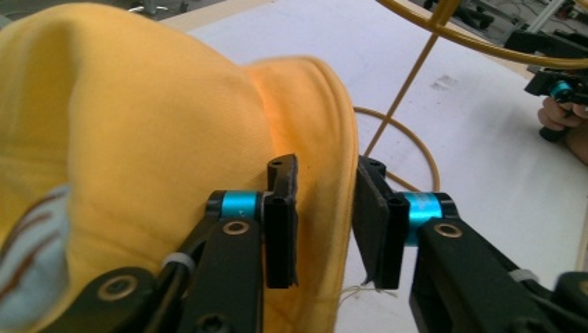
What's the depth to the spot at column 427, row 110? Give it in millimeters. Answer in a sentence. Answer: Relative to the camera, the spot at column 427, row 110 sits at a depth of 388 mm.
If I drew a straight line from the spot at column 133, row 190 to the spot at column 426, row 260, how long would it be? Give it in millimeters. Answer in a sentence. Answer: Taking depth into account, the spot at column 133, row 190 and the spot at column 426, row 260 are 100 mm apart.
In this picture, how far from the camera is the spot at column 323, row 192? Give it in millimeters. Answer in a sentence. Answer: The depth of the spot at column 323, row 192 is 103 mm.
